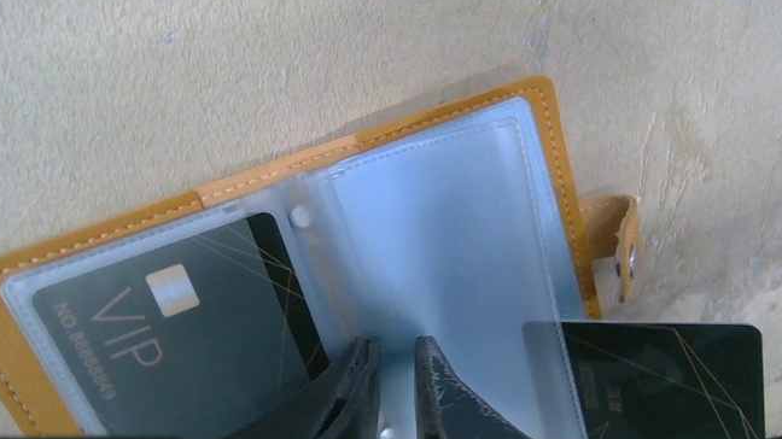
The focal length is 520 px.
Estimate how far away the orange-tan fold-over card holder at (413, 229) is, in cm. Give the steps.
True size ≈ 18.7 cm
Opposite edges: (24, 430), (637, 235)
Apparent size = sqrt((637 - 24)^2 + (430 - 235)^2) = 643 px
Distance from the camera = focal length * true size / apparent size = 520 * 18.7 / 643 = 15.1 cm
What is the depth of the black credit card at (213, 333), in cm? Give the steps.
True size ≈ 5.8 cm
Opposite edges: (79, 383), (305, 299)
Apparent size = sqrt((305 - 79)^2 + (383 - 299)^2) = 241 px
Distance from the camera = focal length * true size / apparent size = 520 * 5.8 / 241 = 12.5 cm
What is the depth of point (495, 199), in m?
0.147
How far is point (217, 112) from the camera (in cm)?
12.7
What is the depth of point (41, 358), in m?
0.123
